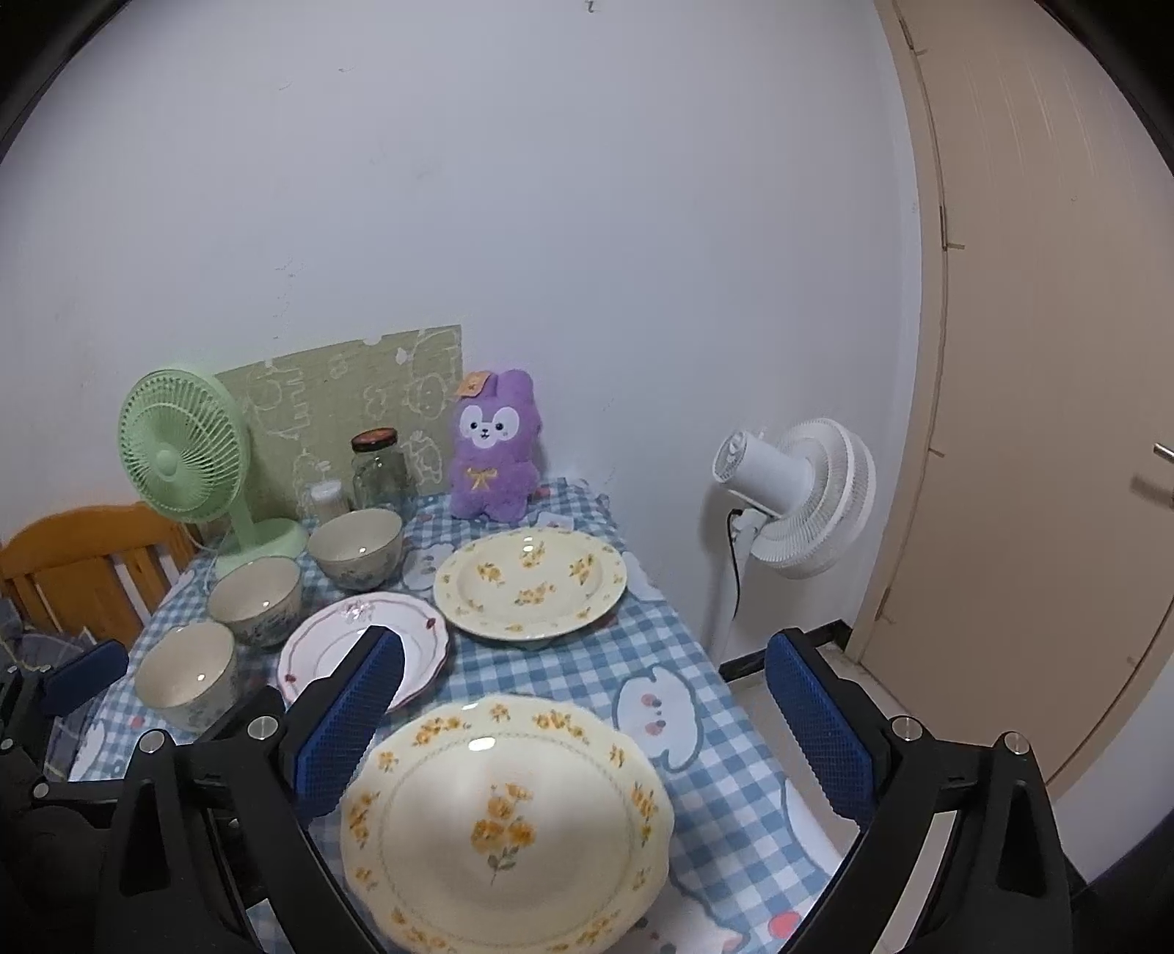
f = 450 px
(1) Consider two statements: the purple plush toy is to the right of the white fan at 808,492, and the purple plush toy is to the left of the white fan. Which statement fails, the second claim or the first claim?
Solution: The first claim.
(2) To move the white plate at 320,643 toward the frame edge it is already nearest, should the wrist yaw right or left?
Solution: Right.
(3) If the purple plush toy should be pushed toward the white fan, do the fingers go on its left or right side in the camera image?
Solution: Left.
